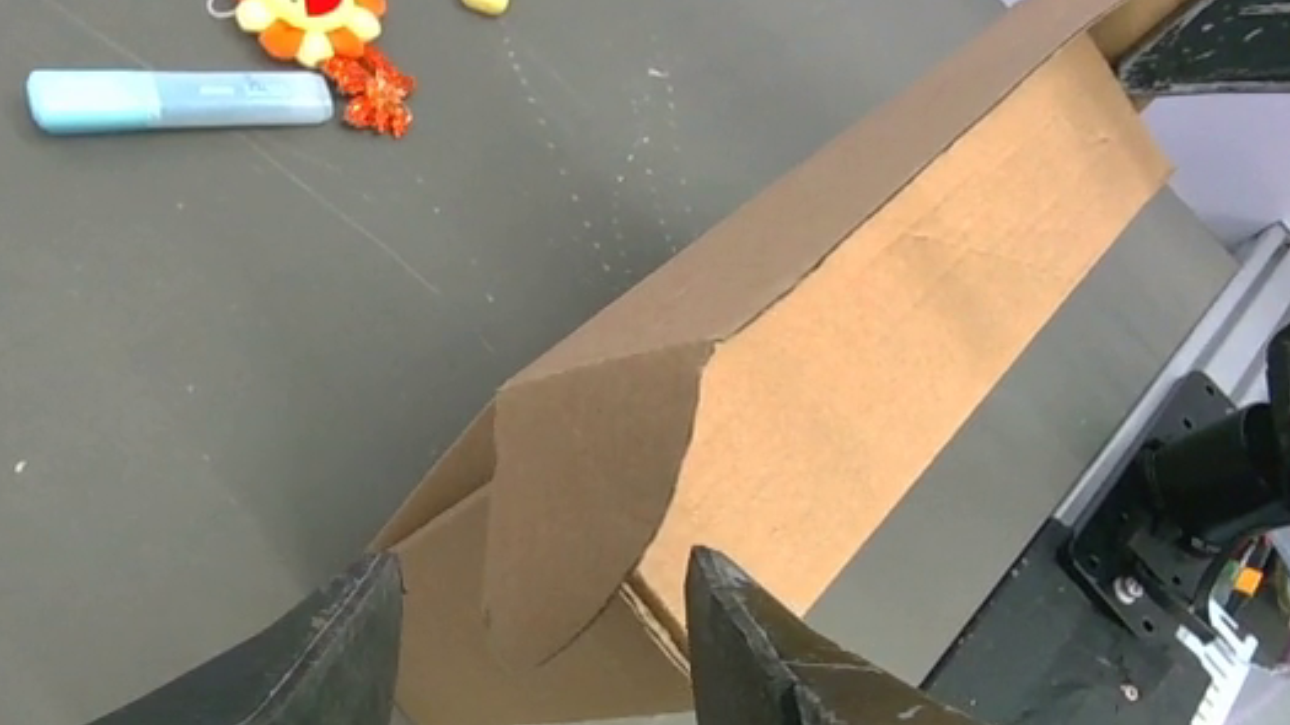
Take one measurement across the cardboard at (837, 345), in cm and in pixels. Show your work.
Physical span ≈ 30.7 cm
Edges: (404, 706), (1129, 102)
Span in the image = √((1129 - 404)² + (706 - 102)²) = 944 px
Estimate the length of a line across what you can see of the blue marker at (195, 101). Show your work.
Physical span ≈ 11.8 cm
Edges: (28, 101), (332, 101)
Span in the image = 332 - 28 = 304 px
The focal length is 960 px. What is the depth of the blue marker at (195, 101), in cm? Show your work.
Depth = focal length · physical span / span in the image = 960 · 11.8 / 304 = 37.3 cm
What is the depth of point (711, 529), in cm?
19.3
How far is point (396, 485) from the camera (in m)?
0.37
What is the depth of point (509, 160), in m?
0.45
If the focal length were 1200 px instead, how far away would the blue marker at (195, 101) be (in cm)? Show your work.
Depth = focal length · physical span / span in the image = 1200 · 11.8 / 304 = 46.6 cm
